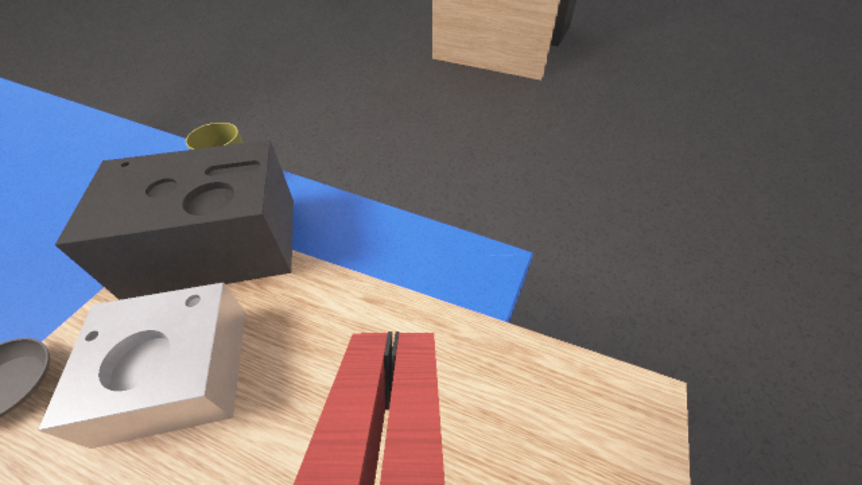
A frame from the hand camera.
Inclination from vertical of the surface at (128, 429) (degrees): 0 deg
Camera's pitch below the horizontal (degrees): 49 deg
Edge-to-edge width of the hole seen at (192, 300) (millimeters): 11 mm
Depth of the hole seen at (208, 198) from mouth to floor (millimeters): 7 mm
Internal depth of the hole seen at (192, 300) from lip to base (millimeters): 4 mm
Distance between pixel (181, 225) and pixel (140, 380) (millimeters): 108 mm
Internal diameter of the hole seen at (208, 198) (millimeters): 39 mm
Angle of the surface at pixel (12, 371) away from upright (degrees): 90 deg
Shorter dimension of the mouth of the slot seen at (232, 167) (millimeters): 14 mm
